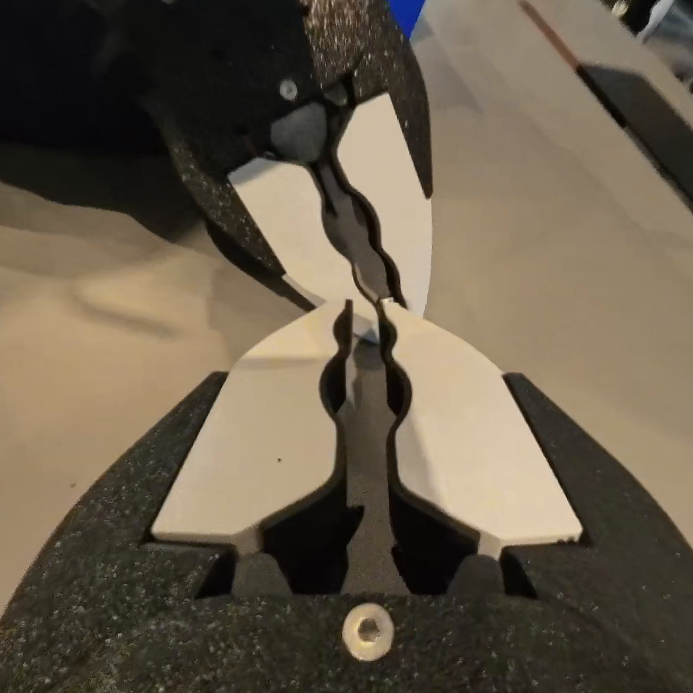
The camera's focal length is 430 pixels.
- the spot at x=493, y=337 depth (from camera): 21.4 centimetres
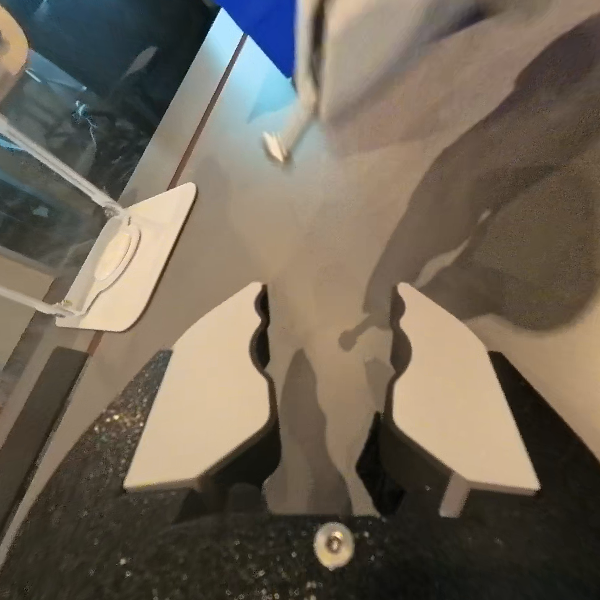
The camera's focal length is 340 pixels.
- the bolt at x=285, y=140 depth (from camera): 9.9 centimetres
